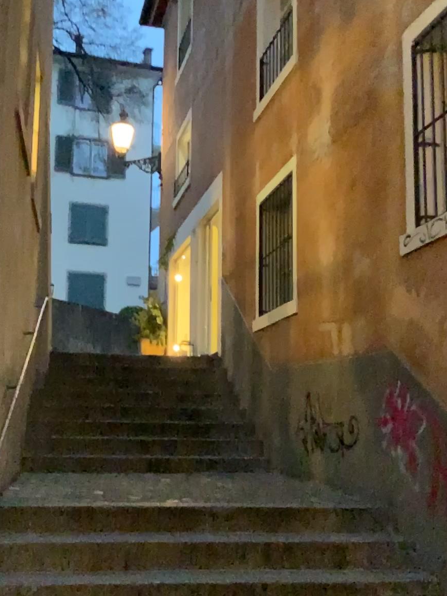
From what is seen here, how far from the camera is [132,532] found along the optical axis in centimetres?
452

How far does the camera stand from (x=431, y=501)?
459 centimetres

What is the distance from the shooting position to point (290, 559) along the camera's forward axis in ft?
14.8

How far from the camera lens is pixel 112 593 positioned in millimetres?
4023

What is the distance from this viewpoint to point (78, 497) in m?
4.76

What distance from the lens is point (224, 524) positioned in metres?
4.72

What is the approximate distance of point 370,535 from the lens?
486 cm

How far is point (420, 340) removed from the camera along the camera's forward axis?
16.1 ft
